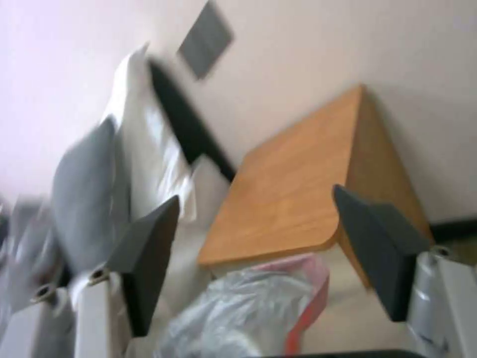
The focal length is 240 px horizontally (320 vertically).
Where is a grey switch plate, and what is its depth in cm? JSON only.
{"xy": [209, 36], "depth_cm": 65.8}
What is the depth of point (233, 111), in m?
0.767
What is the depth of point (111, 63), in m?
0.870
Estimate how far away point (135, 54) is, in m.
0.700
